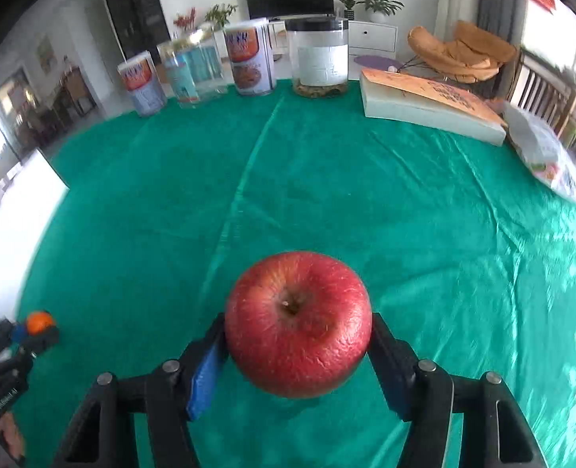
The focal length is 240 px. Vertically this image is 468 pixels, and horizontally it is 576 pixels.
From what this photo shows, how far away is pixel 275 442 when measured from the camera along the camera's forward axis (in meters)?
0.10

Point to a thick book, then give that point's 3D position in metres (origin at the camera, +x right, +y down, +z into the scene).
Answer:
(428,100), at (0.172, -0.172, 0.235)

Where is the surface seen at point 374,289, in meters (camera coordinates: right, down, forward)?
(0.055, 0.035, 0.146)

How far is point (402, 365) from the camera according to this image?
0.07 metres

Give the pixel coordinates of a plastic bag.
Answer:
[544,156]

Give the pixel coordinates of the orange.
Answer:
(39, 322)

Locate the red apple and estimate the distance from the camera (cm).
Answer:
(298, 324), 8.5 cm

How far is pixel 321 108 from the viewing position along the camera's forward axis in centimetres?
28.0

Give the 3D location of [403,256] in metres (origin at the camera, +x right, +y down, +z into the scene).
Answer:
(0.080, 0.015, 0.156)

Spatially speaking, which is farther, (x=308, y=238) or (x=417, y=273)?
(x=308, y=238)

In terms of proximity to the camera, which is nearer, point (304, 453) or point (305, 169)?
point (304, 453)

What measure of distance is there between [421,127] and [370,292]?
224 mm

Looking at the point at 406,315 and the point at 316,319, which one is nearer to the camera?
the point at 316,319

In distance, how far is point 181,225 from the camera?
0.640 ft

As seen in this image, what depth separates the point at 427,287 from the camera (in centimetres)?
14.1

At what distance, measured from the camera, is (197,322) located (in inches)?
5.76

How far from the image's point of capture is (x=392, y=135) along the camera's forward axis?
23.6cm

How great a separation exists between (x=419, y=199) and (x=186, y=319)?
20.2 centimetres

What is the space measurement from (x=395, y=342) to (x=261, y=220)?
0.434 feet

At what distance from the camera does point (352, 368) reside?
81 millimetres

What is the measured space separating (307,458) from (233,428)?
46 mm
